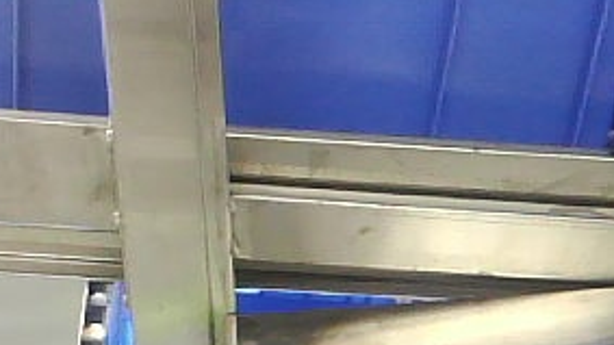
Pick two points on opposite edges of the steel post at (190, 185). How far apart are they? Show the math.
Real size ~ 6.4 cm
Edges: (119, 191), (229, 183)
Apparent size = sqrt((229 - 119)**2 + (191 - 183)**2) = 110 px
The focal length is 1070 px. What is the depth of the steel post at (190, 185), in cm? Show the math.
Depth = focal length * real size / apparent size = 1070 * 6.4 / 110 = 62.3 cm
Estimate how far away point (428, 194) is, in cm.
67.0
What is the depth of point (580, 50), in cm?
69.7
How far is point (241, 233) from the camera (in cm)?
64.0
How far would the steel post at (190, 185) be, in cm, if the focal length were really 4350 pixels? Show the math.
Depth = focal length * real size / apparent size = 4350 * 6.4 / 110 = 253.1 cm
